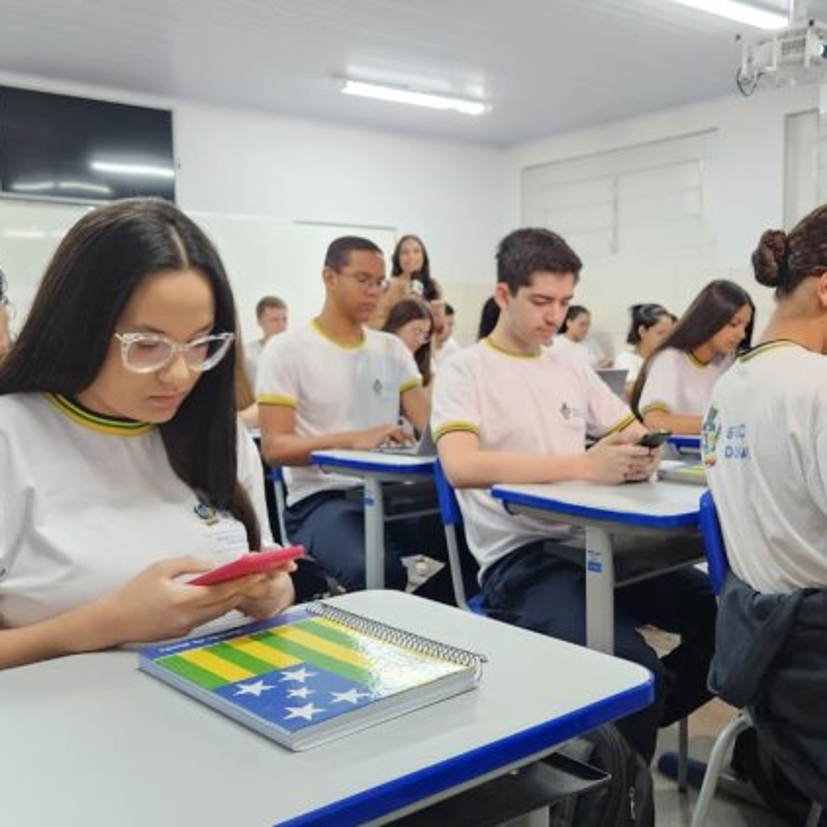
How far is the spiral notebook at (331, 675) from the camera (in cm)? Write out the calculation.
Opposite edges: (139, 653), (482, 664)
Actual size ~ 35.5 cm
Size in pixels = sqrt((482 - 139)**2 + (664 - 653)**2) = 343 px
Focal length ~ 940 px
Distance from the camera = focal length * actual size / size in pixels = 940 * 35.5 / 343 = 97.3 cm
